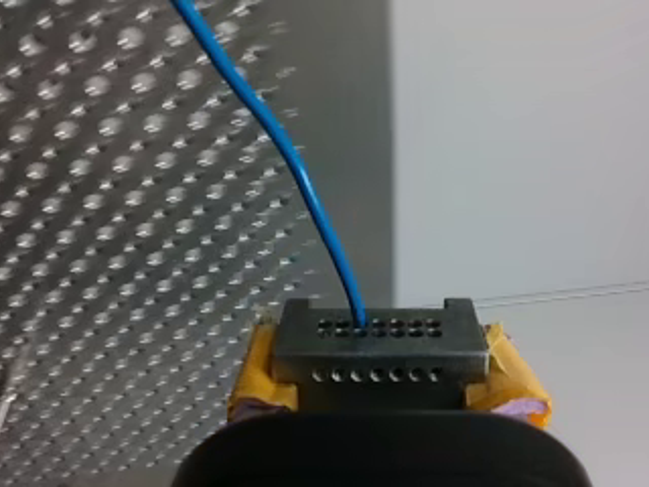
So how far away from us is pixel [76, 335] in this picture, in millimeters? Approximately 375 millimeters.
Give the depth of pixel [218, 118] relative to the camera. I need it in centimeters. It's about 29.7 centimeters away.
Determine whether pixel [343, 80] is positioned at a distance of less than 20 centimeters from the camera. no
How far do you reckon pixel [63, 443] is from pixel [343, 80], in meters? ~0.325 meters
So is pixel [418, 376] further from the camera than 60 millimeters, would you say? yes
